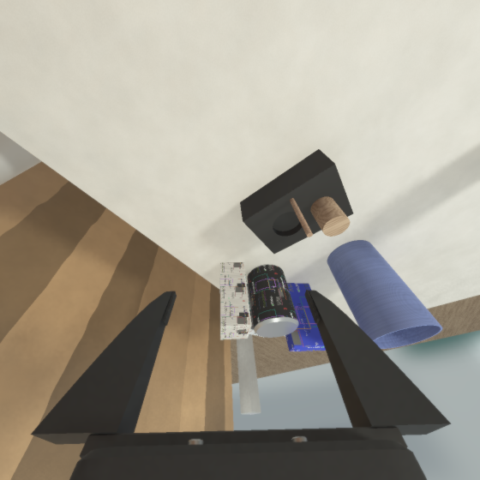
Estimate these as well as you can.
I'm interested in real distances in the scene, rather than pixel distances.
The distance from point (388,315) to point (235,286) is 8.4 inches.
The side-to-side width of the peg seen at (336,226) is 1.1 inches.
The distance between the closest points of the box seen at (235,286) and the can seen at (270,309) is 0.4 inches.
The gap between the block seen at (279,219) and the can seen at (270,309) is 2.9 inches.
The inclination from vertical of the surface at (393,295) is 1°.
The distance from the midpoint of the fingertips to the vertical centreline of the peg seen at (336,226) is 4.2 inches.
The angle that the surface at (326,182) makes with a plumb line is 90°.
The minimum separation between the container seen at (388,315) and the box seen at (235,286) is 6.3 inches.
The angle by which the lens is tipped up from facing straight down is 44°.
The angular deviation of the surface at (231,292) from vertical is 0°.
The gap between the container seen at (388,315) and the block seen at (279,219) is 4.3 inches.
